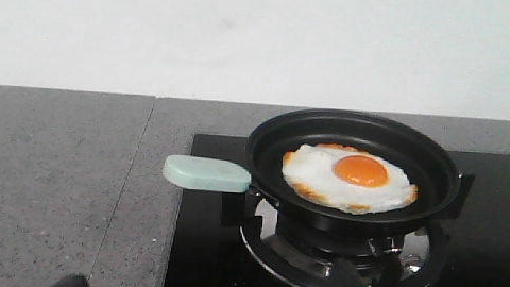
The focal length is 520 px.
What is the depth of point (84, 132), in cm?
61.1
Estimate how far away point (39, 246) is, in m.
0.447
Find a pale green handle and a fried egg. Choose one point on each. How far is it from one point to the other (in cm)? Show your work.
Pale green handle: pixel (194, 172), depth: about 33.4 cm
Fried egg: pixel (343, 178), depth: about 41.1 cm
Difference across the image: about 11.3 cm
Depth difference = 41.1 - 33.4 = 7.7 cm
Total distance = sqrt(difference across the image^2 + depth difference^2) = sqrt(11.3^2 + 7.7^2) = 13.7 cm
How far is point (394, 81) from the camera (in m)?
0.667
